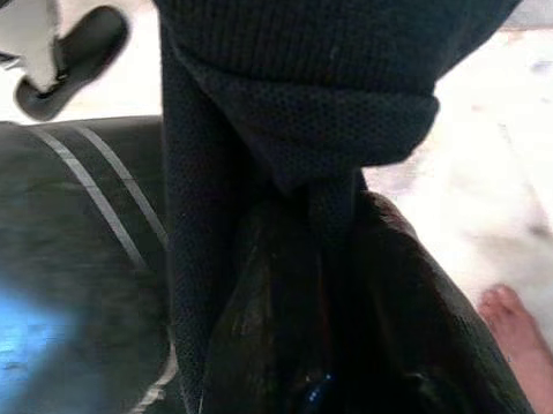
- If you measured straight from point (461, 114) to point (391, 135) with a ruler, what would you get? Roughly is fine.
- roughly 64 centimetres
- Is it point (57, 60) or point (391, 135) that's closer to the camera?
- point (391, 135)
- Estimate how far from the lens point (186, 235) is. Roughly is fine.
- roughly 8 centimetres
- how much further is point (461, 114) than point (248, 226) from the cam
Roughly is fine.
- roughly 57 centimetres
- How far back from the lens is point (188, 239)? Roughly is fine.
- roughly 8 centimetres
- What's the spatial distance between point (335, 263) and point (57, 60)? Roughly is fine.
- roughly 61 centimetres
- What's the z-distance of point (335, 263) from the camera? Roughly is fine.
- roughly 7 centimetres
